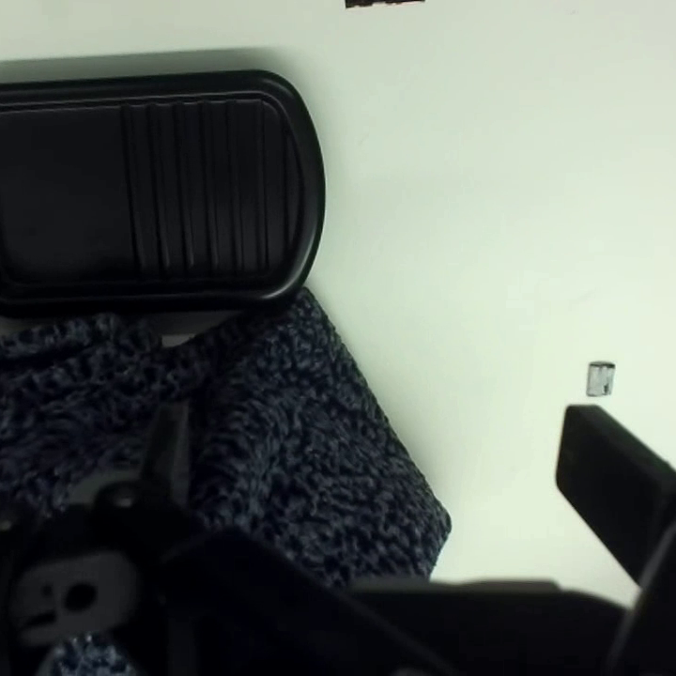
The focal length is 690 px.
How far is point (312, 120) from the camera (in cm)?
46.2
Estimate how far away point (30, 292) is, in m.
0.49
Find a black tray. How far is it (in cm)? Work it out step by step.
Pixel: (131, 189)
Edges: (123, 78), (135, 311)
Span in pixels = √((135 − 123)² + (311 − 78)²) = 233 px
True span ≈ 15.2 cm
Distance = focal length × true span / span in pixels = 690 × 15.2 / 233 = 45.0 cm
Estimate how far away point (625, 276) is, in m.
0.48
